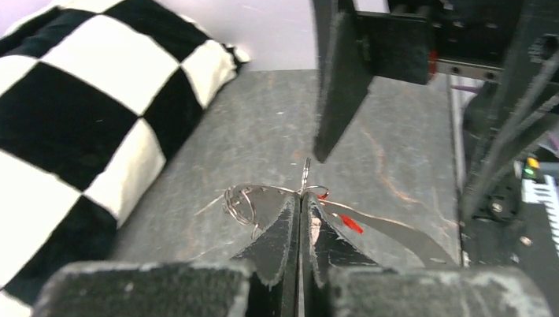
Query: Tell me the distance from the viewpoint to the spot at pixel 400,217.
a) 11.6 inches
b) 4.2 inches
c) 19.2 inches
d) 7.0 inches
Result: c
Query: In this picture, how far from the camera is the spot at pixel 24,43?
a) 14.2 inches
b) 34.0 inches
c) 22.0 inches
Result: c
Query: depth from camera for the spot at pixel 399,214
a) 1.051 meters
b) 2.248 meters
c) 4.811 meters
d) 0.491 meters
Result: d
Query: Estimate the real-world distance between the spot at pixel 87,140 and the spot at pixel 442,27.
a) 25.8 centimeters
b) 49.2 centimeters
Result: b
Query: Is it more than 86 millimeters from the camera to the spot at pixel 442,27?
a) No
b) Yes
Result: b
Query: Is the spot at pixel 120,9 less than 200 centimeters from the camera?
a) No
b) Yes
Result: b
